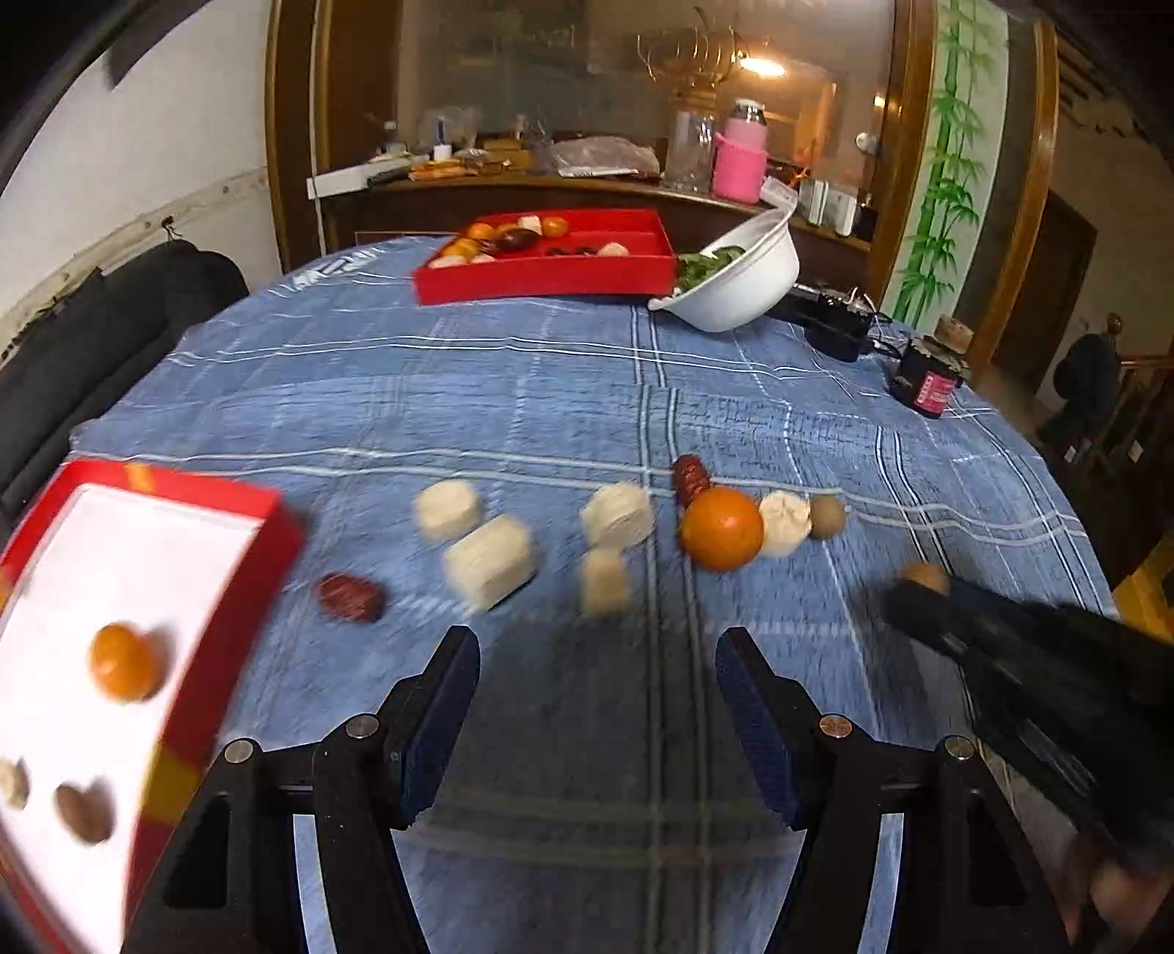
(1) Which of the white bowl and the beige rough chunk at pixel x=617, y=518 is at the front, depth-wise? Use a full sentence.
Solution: Comparing how far the white bowl and the beige rough chunk at pixel x=617, y=518 are from the camera, the nearer is the beige rough chunk.
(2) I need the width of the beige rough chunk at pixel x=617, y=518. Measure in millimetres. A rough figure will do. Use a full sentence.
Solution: The true width of the beige rough chunk at pixel x=617, y=518 is 28 mm.
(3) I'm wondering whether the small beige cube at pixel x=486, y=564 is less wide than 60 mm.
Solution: Yes
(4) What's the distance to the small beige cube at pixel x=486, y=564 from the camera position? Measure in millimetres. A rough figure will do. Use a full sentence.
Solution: From the lens, the small beige cube at pixel x=486, y=564 is about 151 mm away.
